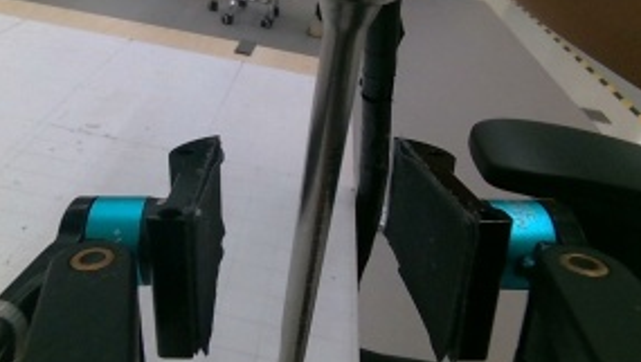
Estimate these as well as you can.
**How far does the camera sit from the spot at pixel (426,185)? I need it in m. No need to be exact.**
0.09 m

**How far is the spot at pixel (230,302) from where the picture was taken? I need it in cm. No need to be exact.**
26 cm

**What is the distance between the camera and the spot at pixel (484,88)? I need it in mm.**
2437 mm

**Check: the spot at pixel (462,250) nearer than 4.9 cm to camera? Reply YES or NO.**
NO

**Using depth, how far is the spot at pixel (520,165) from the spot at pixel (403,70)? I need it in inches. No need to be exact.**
85 in

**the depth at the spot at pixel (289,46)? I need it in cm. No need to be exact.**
239 cm

